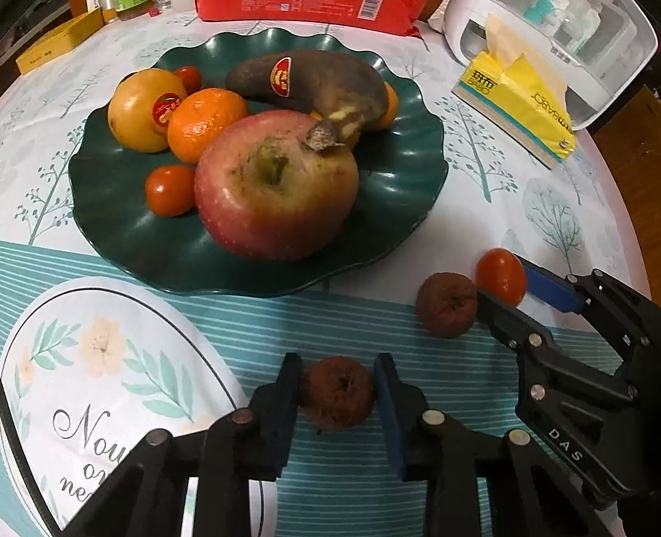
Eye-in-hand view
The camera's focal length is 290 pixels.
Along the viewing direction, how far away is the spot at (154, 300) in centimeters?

12.4 centimeters.

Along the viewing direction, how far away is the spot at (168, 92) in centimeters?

12.1 centimeters.

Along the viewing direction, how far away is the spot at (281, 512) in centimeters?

9.7 centimeters.

